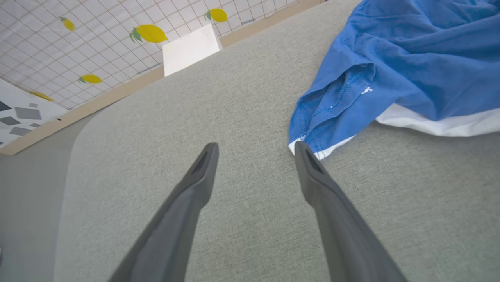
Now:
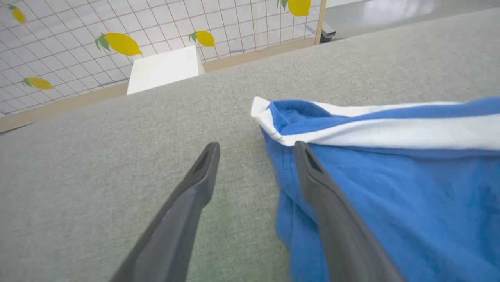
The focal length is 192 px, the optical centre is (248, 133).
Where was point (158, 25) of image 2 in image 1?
[178, 11]
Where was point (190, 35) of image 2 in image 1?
[205, 14]
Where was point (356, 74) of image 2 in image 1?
[334, 27]
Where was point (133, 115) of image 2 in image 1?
[193, 79]
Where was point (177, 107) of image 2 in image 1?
[219, 70]
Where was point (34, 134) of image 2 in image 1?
[131, 102]
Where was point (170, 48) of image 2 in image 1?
[190, 30]
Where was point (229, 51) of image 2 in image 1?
[241, 22]
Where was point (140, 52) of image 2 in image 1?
[166, 38]
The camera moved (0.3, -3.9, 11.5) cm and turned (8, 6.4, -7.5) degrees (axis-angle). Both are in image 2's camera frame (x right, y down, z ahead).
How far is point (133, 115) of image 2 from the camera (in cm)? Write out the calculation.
Match in image 1: (193, 79)
Lens distortion: small
Corrected for the turn = (193, 79) rotated by (-8, -6.4, 7.5) degrees = (177, 97)
Parallax in x = 177 - 133 = 44 px
Pixels from centre = 177 - 248 = -71 px
Depth = (focal length × move right - pixels from centre × move ahead) / parallax = (192 × 0.3 - (-71) × 11.5) / 44 = (57.6 - (-816.5)) / 44 = 874.1 / 44 = 19.9 cm
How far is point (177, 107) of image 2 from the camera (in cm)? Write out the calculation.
Match in image 1: (219, 70)
Lens distortion: small
Corrected for the turn = (219, 70) rotated by (-8, -6.4, 7.5) degrees = (205, 93)
Parallax in x = 205 - 177 = 28 px
Pixels from centre = 205 - 248 = -43 px
Depth = (focal length × move right - pixels from centre × move ahead) / parallax = (192 × 0.3 - (-43) × 11.5) / 28 = (57.6 - (-494.5)) / 28 = 552.1 / 28 = 19.7 cm
